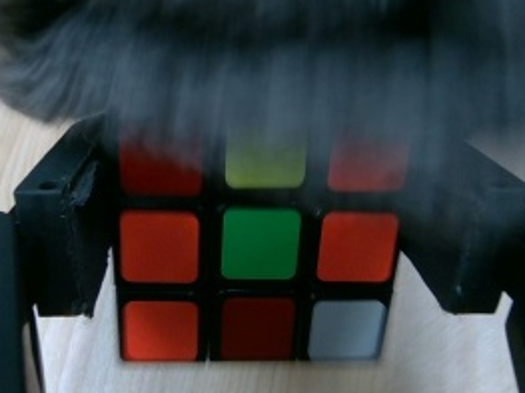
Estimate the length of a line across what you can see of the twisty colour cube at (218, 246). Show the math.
Actual span ≈ 5.5 cm
Edges: (114, 246), (396, 246)
Apparent span = 396 − 114 = 282 px
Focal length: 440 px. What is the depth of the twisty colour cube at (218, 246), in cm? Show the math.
Distance from the camera = focal length × actual span / apparent span = 440 × 5.5 / 282 = 8.6 cm
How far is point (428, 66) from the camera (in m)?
0.07
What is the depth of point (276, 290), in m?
0.09
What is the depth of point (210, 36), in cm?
7.3
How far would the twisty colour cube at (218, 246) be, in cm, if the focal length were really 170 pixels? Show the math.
Distance from the camera = focal length × actual span / apparent span = 170 × 5.5 / 282 = 3.3 cm
